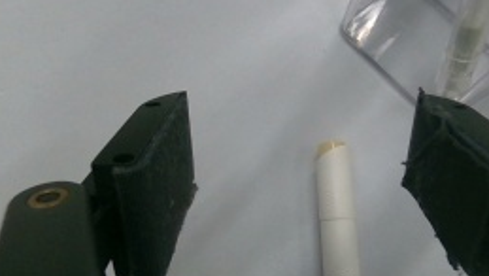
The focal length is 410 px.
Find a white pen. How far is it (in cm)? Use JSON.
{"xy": [340, 256], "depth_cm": 14.2}
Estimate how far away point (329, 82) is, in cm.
16.4
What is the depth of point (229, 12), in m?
0.168
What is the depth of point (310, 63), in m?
0.165
